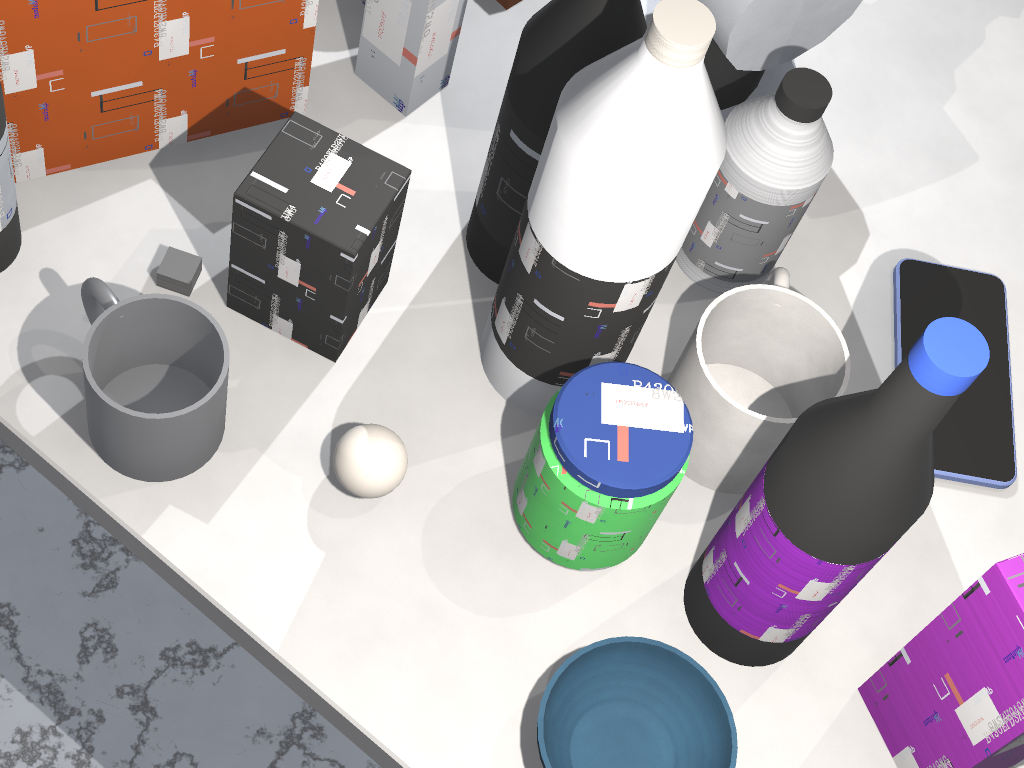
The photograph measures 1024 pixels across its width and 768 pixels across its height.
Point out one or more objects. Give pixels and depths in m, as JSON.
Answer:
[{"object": "block", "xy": [179, 271], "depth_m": 0.998}, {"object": "box", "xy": [314, 235], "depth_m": 0.904}]

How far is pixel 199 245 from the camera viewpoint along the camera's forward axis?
1.026 meters

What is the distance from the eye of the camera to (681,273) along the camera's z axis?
1082 mm

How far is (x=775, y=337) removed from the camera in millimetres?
1012

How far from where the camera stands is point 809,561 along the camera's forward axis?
0.831 metres

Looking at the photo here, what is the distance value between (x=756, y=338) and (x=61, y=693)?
80.0 cm

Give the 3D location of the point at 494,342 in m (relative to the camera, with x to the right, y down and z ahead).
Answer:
(-0.010, -0.025, 0.988)

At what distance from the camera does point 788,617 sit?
2.918 feet

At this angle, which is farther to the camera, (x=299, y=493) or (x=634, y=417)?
(x=299, y=493)

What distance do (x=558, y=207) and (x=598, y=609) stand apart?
245 millimetres

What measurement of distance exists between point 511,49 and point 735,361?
278 millimetres

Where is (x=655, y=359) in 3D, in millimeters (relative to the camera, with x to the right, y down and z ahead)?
(90, -15, 1046)

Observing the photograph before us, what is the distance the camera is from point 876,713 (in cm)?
94.7

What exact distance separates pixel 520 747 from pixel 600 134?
13.29 inches

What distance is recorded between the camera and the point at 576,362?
3.124ft

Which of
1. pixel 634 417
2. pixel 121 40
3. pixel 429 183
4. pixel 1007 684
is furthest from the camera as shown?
pixel 429 183

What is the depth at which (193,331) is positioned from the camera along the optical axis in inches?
36.86

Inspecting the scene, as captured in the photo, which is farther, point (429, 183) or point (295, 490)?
point (429, 183)
